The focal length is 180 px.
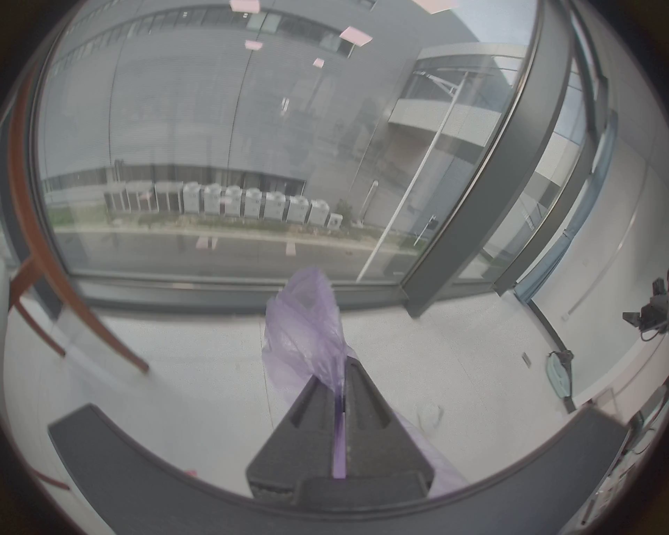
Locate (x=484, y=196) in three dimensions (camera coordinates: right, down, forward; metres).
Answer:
(0.522, -0.246, 0.492)

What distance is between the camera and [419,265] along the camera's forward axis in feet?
2.466

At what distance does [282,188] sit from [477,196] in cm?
64.4

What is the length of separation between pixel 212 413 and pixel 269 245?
1.496 feet

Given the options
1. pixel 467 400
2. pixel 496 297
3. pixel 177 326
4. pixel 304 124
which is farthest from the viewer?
pixel 496 297

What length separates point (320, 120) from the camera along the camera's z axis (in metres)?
0.308

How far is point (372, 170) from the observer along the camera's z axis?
16.53 inches

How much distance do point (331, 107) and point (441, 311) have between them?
102.4cm

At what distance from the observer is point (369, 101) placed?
0.300 m

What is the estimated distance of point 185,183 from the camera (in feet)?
0.984

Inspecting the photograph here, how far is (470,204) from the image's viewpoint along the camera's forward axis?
0.544m

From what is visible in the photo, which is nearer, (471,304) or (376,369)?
(376,369)

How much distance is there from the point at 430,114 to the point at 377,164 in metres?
0.202

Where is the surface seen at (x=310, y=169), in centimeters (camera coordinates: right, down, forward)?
(-5.3, -22.2, 37.8)

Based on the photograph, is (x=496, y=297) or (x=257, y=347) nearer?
(x=257, y=347)

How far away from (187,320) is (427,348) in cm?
87.5

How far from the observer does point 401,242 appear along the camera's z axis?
2.106 feet

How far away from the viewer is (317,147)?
0.348m

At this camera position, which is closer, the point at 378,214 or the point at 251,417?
the point at 251,417

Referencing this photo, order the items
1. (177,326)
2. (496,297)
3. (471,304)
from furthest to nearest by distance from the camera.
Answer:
(496,297), (471,304), (177,326)

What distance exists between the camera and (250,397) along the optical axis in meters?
0.366

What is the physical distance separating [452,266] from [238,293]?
2.465 feet

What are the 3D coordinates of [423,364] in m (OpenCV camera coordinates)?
(0.343, 0.373, 0.604)
